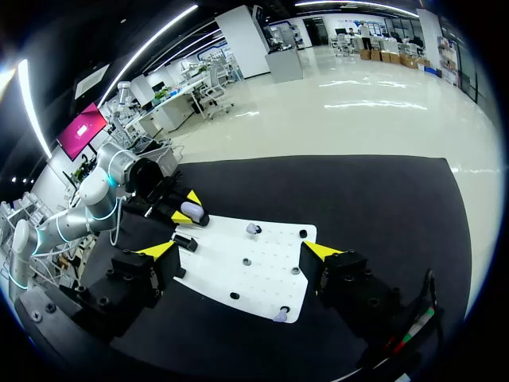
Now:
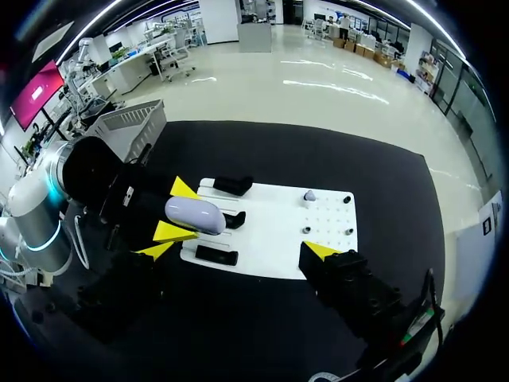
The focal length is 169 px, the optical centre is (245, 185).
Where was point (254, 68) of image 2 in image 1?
[289, 98]
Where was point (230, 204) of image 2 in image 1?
[198, 234]
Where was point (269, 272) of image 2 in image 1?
[209, 294]
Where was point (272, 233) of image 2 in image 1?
[220, 262]
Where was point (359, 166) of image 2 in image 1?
[339, 193]
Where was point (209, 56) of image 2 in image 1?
[247, 90]
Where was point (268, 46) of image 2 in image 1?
[299, 72]
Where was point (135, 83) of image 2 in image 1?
[180, 122]
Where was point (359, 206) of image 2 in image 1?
[326, 242]
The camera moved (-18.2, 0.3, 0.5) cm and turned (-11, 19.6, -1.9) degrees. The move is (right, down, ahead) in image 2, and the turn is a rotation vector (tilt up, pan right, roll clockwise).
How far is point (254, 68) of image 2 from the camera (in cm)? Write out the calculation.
Same point in image 1: (289, 98)
Lens distortion: too large to triangulate
Depth by eye ≈ 229.5 cm
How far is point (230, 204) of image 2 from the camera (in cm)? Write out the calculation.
Same point in image 1: (198, 234)
Lens distortion: small
With the camera's turn undone = (198, 234) rotated by (11, -19.6, 1.9) degrees = (128, 203)
Parallax in x = 128 − 230 = -102 px
Pixels from centre = 128 − 245 = -117 px
Depth = (focal length × move right − pixels from centre × move ahead) ÷ parallax = (169 × (-18.2) − (-117) × 0.5) ÷ (-102) = (-3075.8 − (-58.5)) ÷ (-102) = -3017.3 ÷ (-102) = 29.6 cm
